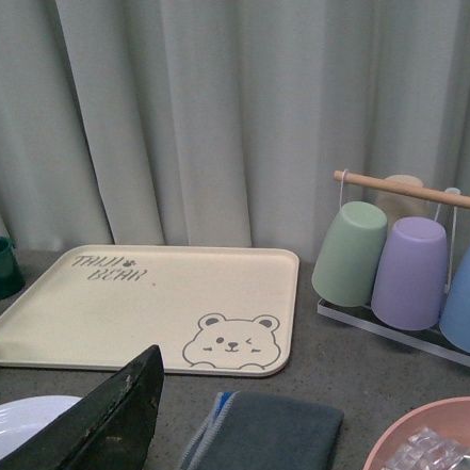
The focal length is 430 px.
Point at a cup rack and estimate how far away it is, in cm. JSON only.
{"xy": [428, 340], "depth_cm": 50.8}
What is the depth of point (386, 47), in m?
0.559
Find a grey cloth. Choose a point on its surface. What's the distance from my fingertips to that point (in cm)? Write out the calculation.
Where the fingertips would meet: pixel (326, 356), depth ≈ 10.0 cm
Grey cloth: pixel (258, 455), depth ≈ 37.8 cm
Forward = object depth - fingertip depth = 37.8 - 10.0 = 27.8 cm
Right of the fingertips ≈ -3.9 cm
Down from the fingertips ≈ 15.2 cm
Total distance = √(forward² + right² + down²) = √(27.8² + (-3.9)² + 15.2²) = 31.9 cm
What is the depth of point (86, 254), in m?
0.721
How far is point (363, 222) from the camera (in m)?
0.458
